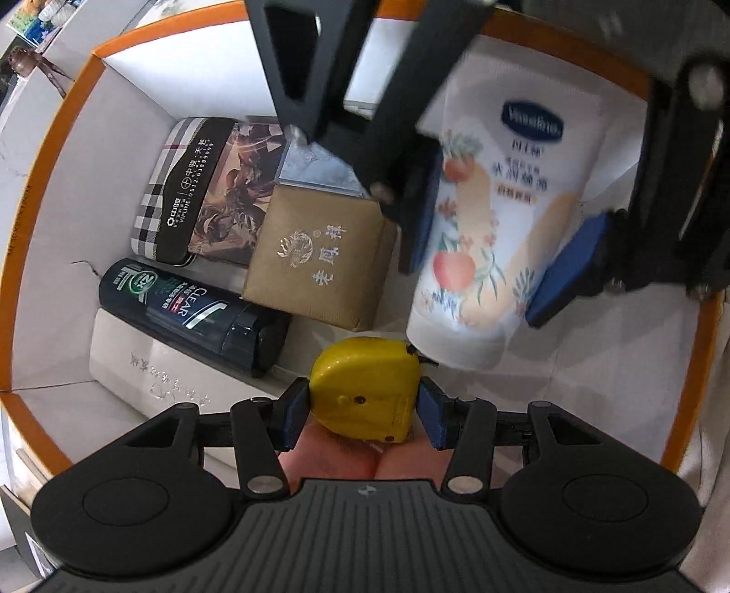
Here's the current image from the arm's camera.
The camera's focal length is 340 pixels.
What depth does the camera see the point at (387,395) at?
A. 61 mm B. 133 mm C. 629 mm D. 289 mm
B
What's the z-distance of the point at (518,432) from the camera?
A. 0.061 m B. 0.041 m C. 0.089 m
C
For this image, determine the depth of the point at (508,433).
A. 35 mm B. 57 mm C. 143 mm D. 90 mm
D
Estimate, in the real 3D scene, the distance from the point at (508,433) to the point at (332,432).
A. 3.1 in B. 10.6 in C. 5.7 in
A
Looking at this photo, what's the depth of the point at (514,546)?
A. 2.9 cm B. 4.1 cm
B
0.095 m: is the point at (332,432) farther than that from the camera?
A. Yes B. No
A
